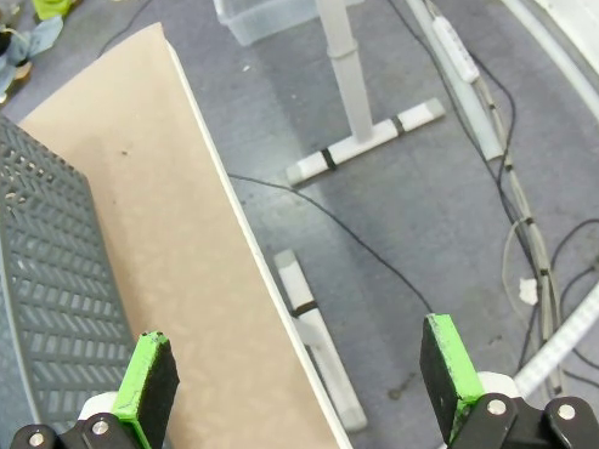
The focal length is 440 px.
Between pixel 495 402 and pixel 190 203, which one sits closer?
pixel 495 402

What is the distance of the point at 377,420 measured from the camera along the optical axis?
3.455 feet

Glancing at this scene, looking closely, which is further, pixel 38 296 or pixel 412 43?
pixel 412 43

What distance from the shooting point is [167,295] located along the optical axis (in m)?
0.317

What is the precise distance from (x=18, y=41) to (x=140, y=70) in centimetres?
202.9

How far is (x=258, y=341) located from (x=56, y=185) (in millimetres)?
197

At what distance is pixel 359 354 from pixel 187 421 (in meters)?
0.883

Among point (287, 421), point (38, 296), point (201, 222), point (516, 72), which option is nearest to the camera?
point (38, 296)

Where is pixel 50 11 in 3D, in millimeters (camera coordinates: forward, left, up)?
(1872, 1299, 1119)

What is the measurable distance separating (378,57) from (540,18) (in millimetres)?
579

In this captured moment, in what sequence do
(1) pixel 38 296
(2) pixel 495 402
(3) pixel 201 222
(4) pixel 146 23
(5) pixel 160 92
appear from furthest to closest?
(4) pixel 146 23 → (5) pixel 160 92 → (3) pixel 201 222 → (1) pixel 38 296 → (2) pixel 495 402

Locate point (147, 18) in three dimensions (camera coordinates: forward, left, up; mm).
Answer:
(1709, 659, 896)

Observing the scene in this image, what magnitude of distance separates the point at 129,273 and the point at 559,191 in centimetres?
115.5

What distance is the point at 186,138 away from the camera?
0.353 meters

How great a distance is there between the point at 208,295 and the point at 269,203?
99.7 centimetres

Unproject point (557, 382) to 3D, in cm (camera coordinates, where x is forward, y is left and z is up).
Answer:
(95.4, -66.1, -40.3)

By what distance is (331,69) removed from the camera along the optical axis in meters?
1.386

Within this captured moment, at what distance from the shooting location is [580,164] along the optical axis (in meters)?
1.093

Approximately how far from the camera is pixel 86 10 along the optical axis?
1.883 meters

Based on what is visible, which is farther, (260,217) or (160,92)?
(260,217)

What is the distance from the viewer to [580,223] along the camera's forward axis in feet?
3.450

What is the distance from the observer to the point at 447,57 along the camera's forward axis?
128.2 centimetres

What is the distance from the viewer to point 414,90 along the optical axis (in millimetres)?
1289
